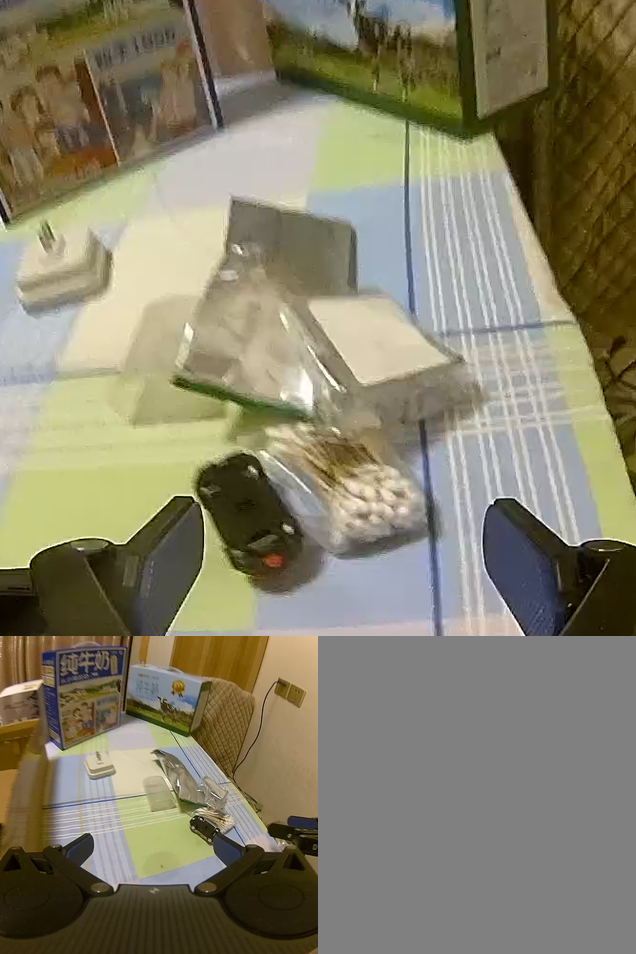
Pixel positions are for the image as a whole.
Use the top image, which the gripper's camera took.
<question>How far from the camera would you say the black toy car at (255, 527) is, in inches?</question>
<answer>around 11.5 inches</answer>
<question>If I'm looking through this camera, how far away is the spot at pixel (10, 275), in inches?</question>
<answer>around 21.1 inches</answer>
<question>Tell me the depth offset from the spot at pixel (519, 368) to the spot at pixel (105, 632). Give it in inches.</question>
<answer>around -11.6 inches</answer>
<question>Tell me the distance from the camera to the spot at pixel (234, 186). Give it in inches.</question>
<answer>around 22.5 inches</answer>
